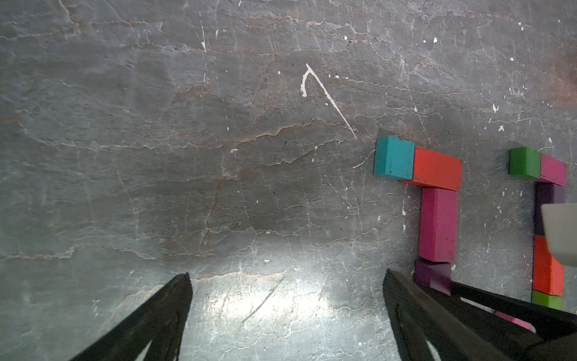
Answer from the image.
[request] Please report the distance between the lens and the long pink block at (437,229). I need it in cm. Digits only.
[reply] 17.9
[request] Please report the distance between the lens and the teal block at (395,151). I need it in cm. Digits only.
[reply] 16.7
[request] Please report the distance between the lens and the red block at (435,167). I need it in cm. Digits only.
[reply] 18.0
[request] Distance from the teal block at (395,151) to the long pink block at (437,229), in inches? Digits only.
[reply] 3.1
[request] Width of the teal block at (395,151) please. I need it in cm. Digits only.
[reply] 3.3
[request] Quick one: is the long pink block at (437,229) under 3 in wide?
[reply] yes
